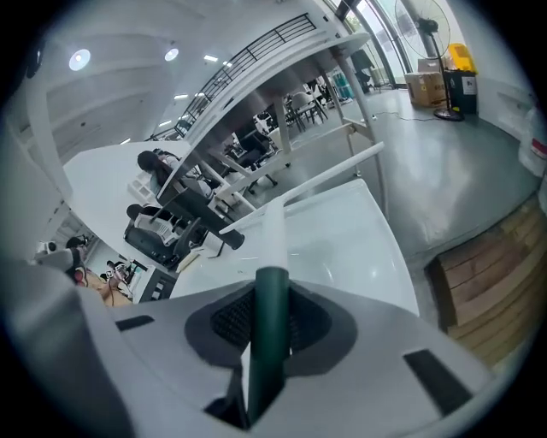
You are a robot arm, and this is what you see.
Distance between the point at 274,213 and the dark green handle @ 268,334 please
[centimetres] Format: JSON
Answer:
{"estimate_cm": 10}
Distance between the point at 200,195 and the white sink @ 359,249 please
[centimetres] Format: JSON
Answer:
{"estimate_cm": 126}
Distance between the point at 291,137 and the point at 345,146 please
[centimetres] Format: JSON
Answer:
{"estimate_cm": 177}
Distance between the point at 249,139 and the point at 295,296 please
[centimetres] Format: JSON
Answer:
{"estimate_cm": 155}
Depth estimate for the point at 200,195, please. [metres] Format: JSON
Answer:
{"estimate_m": 1.10}
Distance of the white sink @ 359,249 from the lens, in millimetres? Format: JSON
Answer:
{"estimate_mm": 145}
